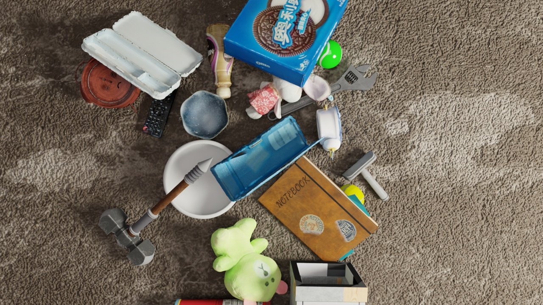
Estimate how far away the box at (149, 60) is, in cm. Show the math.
Edge pixels: (98, 31), (179, 85)
Physical size across the view ≈ 21.7 cm
Size in pixels = √((179 - 98)² + (85 - 31)²) = 97 px
Focal length ≈ 390 px
Depth = focal length · physical size / size in pixels = 390 · 21.7 / 97 = 87.2 cm
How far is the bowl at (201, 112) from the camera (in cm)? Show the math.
Edge pixels: (204, 90), (204, 139)
Physical size across the view ≈ 11.3 cm
Size in pixels = 139 - 90 = 49 px
Depth = focal length · physical size / size in pixels = 390 · 11.3 / 49 = 89.9 cm
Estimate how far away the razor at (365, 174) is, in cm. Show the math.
Edge pixels: (356, 162), (388, 199)
Physical size across the view ≈ 11.6 cm
Size in pixels = √((388 - 356)² + (199 - 162)²) = 49 px
Depth = focal length · physical size / size in pixels = 390 · 11.6 / 49 = 92.3 cm
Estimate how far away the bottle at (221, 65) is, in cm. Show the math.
Edge pixels: (216, 23), (225, 99)
Physical size across the view ≈ 17.6 cm
Size in pixels = √((225 - 216)² + (99 - 23)²) = 77 px
Depth = focal length · physical size / size in pixels = 390 · 17.6 / 77 = 89.1 cm
